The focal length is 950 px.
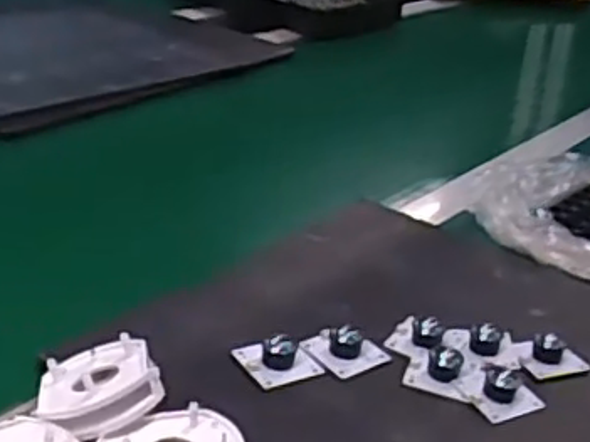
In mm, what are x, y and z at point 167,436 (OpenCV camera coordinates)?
(-64, 108, 480)

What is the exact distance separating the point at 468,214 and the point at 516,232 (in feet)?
0.164

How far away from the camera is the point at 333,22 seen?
142.7 cm

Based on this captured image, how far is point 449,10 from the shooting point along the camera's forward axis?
5.572 ft

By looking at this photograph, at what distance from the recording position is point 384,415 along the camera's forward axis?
0.560m

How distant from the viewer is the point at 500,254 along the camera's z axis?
79.4 centimetres

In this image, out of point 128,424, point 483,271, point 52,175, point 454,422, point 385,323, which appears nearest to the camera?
point 128,424

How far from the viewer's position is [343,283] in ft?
2.258

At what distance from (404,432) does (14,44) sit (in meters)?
0.810

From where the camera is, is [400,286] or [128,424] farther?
[400,286]

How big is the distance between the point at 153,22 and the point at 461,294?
803 millimetres

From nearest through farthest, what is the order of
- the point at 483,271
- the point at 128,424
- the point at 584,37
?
the point at 128,424
the point at 483,271
the point at 584,37

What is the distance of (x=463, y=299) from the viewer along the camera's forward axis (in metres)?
0.681

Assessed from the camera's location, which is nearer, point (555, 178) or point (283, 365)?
point (283, 365)

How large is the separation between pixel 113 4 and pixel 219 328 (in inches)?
35.36

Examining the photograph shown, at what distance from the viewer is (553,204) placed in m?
0.883

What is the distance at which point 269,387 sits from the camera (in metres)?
0.567

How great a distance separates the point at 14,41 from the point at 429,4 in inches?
32.36

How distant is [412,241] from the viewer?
0.776 m

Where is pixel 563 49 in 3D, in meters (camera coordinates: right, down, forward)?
(0.698, -0.445, 2.435)

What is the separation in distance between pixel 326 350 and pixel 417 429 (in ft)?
0.278

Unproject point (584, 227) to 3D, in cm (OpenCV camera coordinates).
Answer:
(26.5, 0.6, 85.9)

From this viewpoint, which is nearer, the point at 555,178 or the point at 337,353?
the point at 337,353
